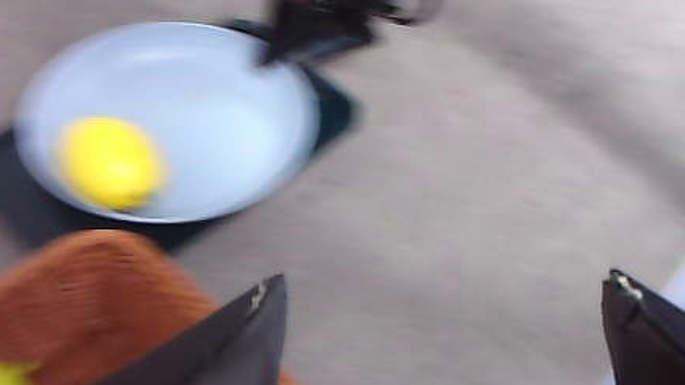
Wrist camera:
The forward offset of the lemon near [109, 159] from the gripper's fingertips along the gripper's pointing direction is 34.3 cm.
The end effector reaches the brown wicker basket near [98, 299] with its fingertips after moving 21.7 cm left, 17.1 cm down and 27.2 cm forward.
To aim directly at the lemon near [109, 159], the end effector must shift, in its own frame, down.
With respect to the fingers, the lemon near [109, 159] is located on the left.
